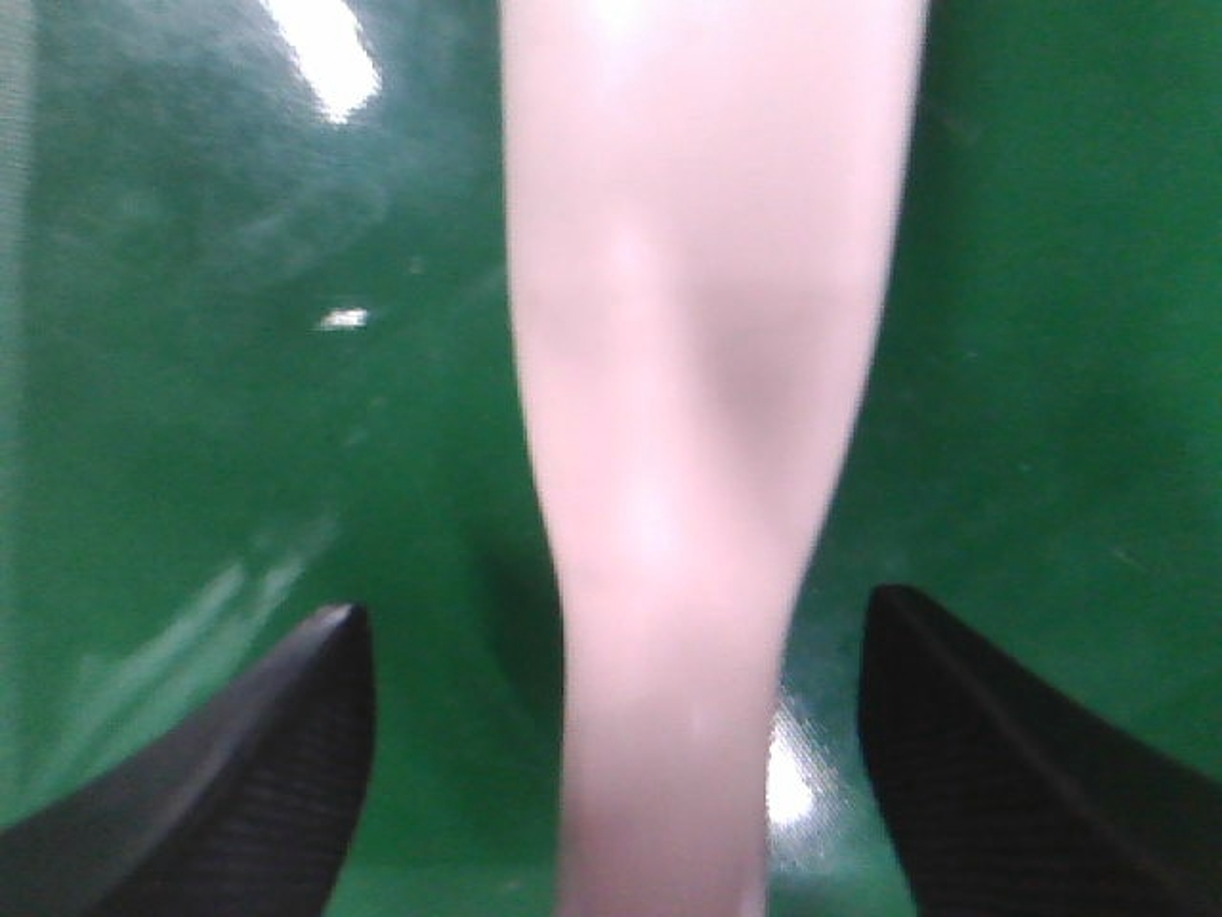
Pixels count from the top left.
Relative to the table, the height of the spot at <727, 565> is 0.065 m.
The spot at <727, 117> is 0.058 m above the table.
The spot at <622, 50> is 0.059 m above the table.
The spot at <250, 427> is 0.000 m above the table.
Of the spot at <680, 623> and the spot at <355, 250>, the spot at <680, 623> is higher.
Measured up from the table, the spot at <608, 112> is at 0.058 m.
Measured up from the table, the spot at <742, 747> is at 0.067 m.
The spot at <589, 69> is 0.057 m above the table.
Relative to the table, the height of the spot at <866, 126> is 0.054 m.
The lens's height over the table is 0.154 m.
